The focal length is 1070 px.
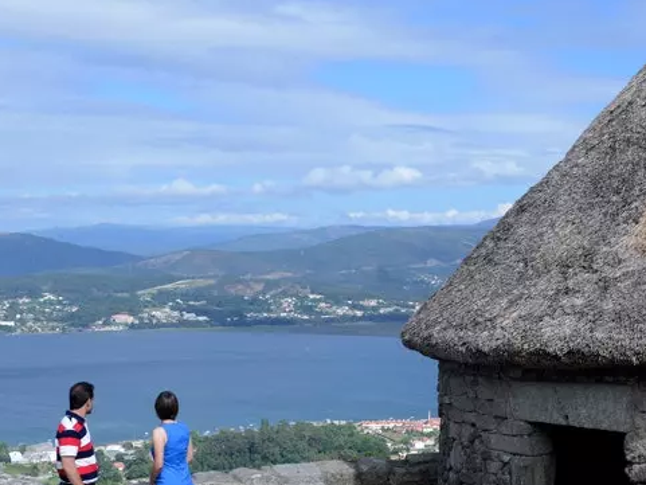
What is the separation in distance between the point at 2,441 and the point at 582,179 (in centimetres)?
3402

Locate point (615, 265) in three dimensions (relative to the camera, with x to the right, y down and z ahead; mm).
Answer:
(2420, 175, 8678)

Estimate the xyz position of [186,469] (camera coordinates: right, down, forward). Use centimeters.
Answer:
(-117, 199, 965)

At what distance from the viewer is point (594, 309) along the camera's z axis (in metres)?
8.35

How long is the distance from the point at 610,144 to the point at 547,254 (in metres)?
1.50

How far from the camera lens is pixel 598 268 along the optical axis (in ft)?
28.8

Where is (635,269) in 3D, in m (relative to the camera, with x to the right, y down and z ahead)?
(2.54, 0.20, 8.51)

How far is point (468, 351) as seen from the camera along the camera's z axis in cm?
912

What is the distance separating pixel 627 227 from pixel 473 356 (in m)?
1.73

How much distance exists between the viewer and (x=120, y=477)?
1921 cm

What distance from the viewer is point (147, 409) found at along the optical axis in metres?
55.3

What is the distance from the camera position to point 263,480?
35.4 feet

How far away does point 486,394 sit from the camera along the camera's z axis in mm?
9540

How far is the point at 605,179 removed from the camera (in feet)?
32.2

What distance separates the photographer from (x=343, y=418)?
49.1m
